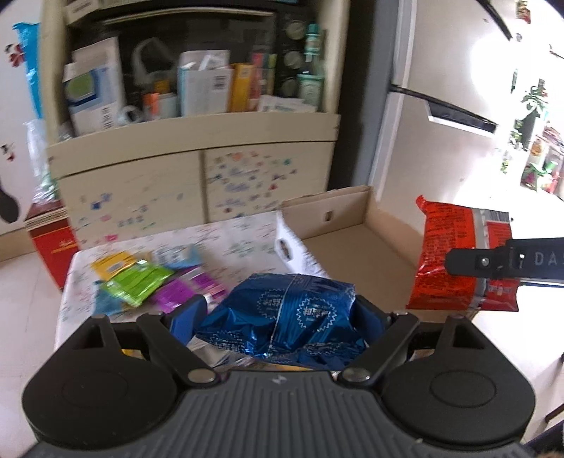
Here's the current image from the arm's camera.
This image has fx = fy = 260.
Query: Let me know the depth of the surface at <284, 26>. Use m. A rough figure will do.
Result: 0.40 meters
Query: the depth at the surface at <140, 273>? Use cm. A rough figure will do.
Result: 33 centimeters
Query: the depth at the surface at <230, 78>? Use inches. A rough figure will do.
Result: 14 inches
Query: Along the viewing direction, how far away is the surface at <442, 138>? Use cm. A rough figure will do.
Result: 48 centimeters
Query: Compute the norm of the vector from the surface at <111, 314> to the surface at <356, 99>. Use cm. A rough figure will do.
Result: 62 centimeters
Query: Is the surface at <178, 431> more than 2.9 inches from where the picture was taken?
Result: no
